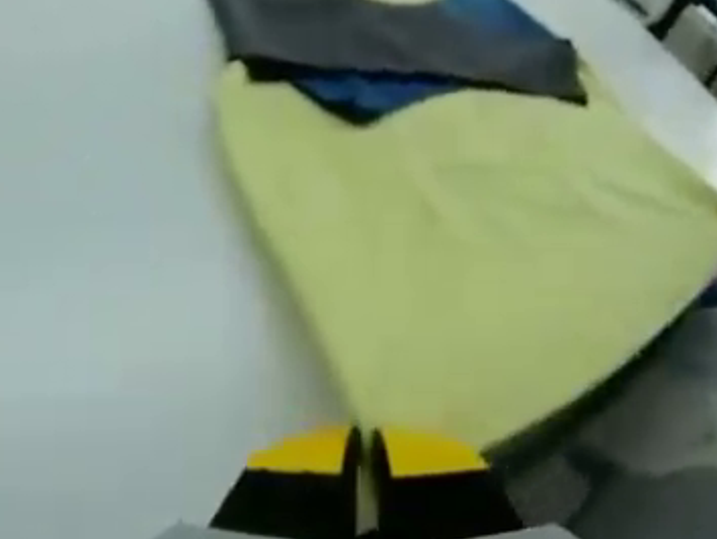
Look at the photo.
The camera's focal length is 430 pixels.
Query: Pixel x=564, y=213 from pixel x=365, y=229, distance? [metres] Roughly is fine. Number only.
Result: 0.12
Query: How far is pixel x=505, y=252 away from pixel x=126, y=67? [metres] Roughly is fine. Number only.
Result: 0.25
Query: Estimate the true distance between pixel x=114, y=408 and pixel x=430, y=150. [metres] Roughly is fine. Number only.
Result: 0.20
Query: Is the distance from the camera to pixel x=365, y=229 smaller than the distance from the camera to pixel x=126, y=67?
Result: Yep.
Query: closer one? pixel x=564, y=213 / pixel x=114, y=408
Result: pixel x=114, y=408
Query: Tell me if pixel x=505, y=252 is nearer to the camera than 0.15 meters.
Result: Nope.
Query: Quick one: depth of pixel x=509, y=128? [metres] Roughly is fine. Number only.
Result: 0.25
